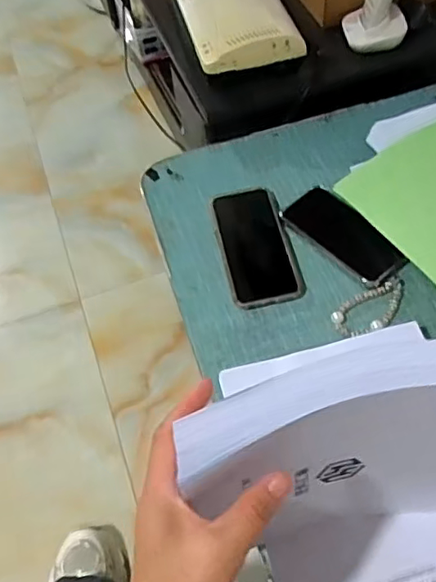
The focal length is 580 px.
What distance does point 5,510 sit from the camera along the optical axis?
3.383 feet

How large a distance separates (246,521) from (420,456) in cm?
24.5

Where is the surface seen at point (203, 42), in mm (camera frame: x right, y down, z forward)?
(-20, -343, 790)

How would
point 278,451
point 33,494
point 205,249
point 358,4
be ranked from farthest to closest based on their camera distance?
point 33,494 > point 358,4 > point 205,249 > point 278,451

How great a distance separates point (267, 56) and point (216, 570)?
0.633 m

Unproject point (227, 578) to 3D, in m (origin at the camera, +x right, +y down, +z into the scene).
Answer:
(0.005, 0.155, 0.323)

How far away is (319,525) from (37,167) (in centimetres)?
122.7

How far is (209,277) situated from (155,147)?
0.864 meters

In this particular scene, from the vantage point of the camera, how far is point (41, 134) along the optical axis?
154.8cm

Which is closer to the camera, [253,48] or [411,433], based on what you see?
[411,433]

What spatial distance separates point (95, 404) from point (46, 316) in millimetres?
197

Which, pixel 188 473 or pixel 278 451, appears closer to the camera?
pixel 188 473

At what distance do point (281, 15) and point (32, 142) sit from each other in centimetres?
94.3

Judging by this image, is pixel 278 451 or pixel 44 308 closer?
pixel 278 451

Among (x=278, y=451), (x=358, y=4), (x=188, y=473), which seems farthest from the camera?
(x=358, y=4)

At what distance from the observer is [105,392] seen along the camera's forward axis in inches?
44.09

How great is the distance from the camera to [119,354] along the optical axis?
1.267 m

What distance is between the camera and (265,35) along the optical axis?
761 millimetres

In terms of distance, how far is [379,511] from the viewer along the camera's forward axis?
50.0cm

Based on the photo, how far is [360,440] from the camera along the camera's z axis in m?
0.517

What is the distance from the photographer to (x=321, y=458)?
515 millimetres

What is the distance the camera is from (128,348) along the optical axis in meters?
1.281

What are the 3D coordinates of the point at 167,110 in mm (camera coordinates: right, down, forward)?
(-127, -451, 1445)
